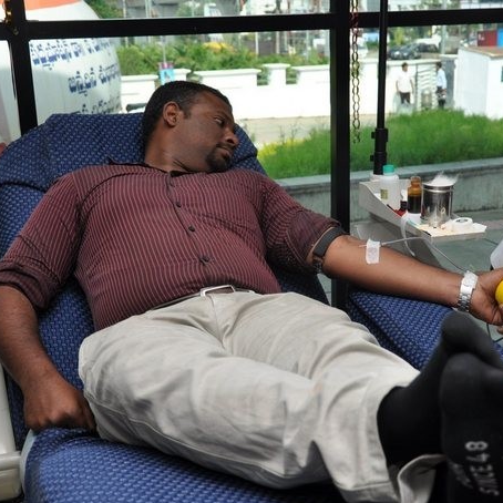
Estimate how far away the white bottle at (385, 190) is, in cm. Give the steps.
Edges: (382, 172), (400, 208)
True size ≈ 10.6 cm
Size in pixels = sqrt((400 - 382)^2 + (208 - 172)^2) = 40 px
Focal length ≈ 830 px
Distance = focal length * true size / size in pixels = 830 * 10.6 / 40 = 219.9 cm
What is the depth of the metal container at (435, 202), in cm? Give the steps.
Edges: (437, 186), (437, 227)
True size ≈ 9.9 cm
Size in pixels = 227 - 186 = 41 px
Distance = focal length * true size / size in pixels = 830 * 9.9 / 41 = 200.4 cm
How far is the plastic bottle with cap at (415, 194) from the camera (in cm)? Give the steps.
Edges: (415, 175), (414, 213)
True size ≈ 9.5 cm
Size in pixels = sqrt((415 - 414)^2 + (213 - 175)^2) = 38 px
Distance = focal length * true size / size in pixels = 830 * 9.5 / 38 = 207.5 cm
